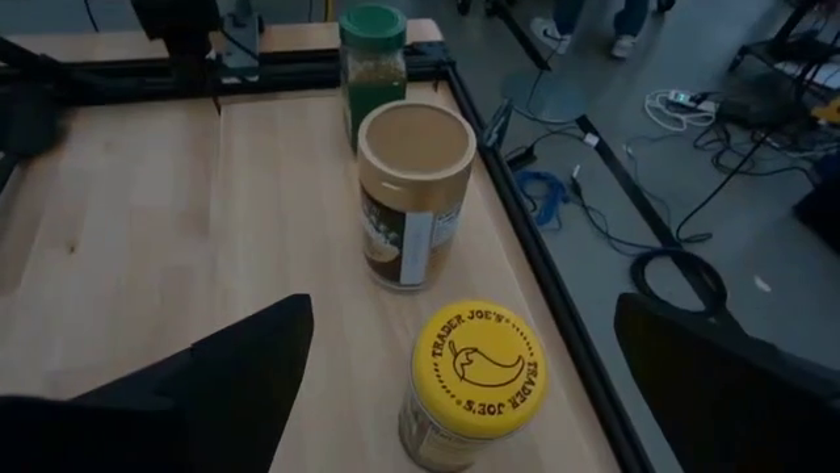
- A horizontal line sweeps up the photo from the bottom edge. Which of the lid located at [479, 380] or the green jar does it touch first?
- The lid
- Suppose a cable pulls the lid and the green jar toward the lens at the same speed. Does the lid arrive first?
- Yes
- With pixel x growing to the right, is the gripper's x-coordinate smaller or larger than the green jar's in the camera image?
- Larger
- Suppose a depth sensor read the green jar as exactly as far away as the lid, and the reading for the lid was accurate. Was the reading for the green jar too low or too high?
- Too low
